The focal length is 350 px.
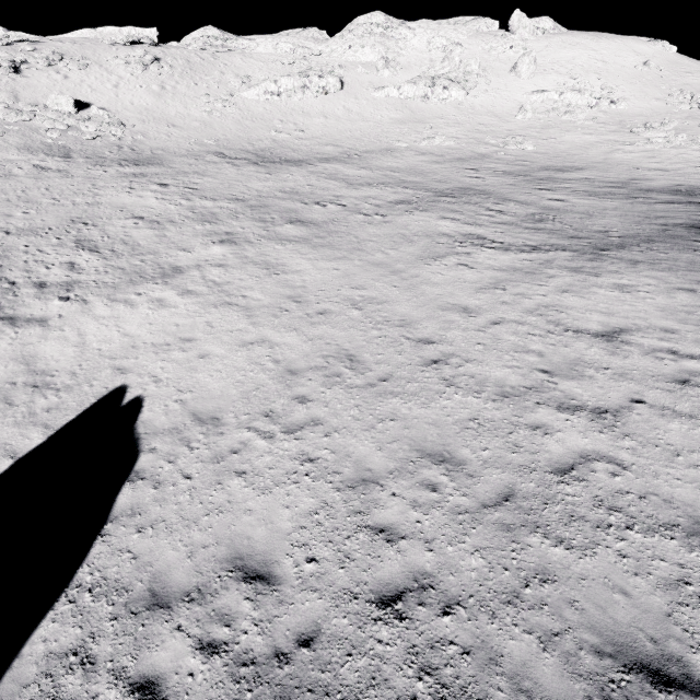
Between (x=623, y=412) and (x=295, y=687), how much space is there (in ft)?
26.9

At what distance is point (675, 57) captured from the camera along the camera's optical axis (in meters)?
48.0

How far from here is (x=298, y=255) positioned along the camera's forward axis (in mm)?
16031

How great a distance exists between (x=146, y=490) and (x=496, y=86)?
5606 centimetres

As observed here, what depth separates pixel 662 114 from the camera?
37.6m

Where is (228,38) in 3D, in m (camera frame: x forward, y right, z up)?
(51.22, -17.85, 45.54)

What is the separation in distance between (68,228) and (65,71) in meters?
33.8

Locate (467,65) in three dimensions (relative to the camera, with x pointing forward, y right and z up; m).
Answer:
(45.81, 15.39, 37.29)

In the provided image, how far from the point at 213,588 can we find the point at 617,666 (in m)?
6.05

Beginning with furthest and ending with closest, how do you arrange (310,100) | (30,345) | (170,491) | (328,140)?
(310,100)
(328,140)
(30,345)
(170,491)

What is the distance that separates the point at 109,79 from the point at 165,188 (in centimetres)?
2798

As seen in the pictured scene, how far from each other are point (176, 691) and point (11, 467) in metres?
6.84

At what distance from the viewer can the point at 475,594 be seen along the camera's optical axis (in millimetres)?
5500

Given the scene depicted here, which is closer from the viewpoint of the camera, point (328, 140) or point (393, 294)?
point (393, 294)

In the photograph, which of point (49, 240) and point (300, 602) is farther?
point (49, 240)

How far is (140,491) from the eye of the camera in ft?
25.1

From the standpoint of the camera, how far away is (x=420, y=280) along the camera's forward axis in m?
13.7

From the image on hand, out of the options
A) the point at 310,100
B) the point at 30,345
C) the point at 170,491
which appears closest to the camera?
the point at 170,491

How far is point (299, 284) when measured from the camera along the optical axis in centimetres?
1418

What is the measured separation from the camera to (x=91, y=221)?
1836cm

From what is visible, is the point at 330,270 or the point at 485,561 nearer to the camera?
the point at 485,561

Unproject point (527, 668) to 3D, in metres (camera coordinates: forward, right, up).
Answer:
(4.71, 2.39, -4.29)

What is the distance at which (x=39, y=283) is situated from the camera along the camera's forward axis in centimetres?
1421
